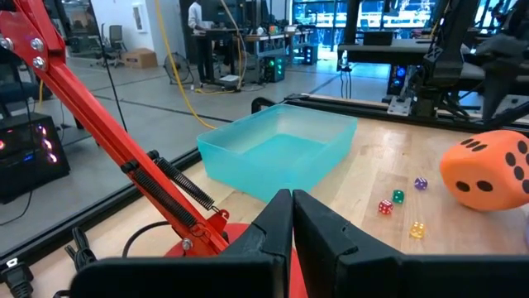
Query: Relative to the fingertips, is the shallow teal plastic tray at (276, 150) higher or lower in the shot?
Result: In the shot, the shallow teal plastic tray at (276, 150) appears higher than the fingertips.
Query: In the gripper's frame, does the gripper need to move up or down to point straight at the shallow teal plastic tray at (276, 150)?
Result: To aim directly at the shallow teal plastic tray at (276, 150), the end effector must shift, in its own frame, down.
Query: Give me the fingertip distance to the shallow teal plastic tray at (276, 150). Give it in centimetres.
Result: The shallow teal plastic tray lies roughly 42.9 centimetres from the fingertips.
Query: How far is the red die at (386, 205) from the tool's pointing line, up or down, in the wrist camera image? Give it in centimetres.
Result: According to the wrist camera, the red die at (386, 205) sits relative to the claw's center line at 13.4 centimetres down.
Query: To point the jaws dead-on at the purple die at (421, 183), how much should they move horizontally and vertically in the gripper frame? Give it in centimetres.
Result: Aligning the claw with the purple die at (421, 183) in the end effector's frame takes 22.6 centimetres to the right and 12.9 centimetres down.
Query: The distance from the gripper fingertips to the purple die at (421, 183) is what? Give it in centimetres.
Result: Measured from the fingertips, the purple die at (421, 183) is 37.5 centimetres away.
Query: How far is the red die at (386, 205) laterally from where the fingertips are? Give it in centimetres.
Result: The lateral shift required before the jaws line up with the red die at (386, 205) is 14.9 centimetres to the right.
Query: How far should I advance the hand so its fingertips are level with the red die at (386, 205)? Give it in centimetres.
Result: Counting only the direction the gripper points, the red die at (386, 205) is ahead of the jaw tips by 21.4 centimetres.
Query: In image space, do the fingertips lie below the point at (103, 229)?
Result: No.
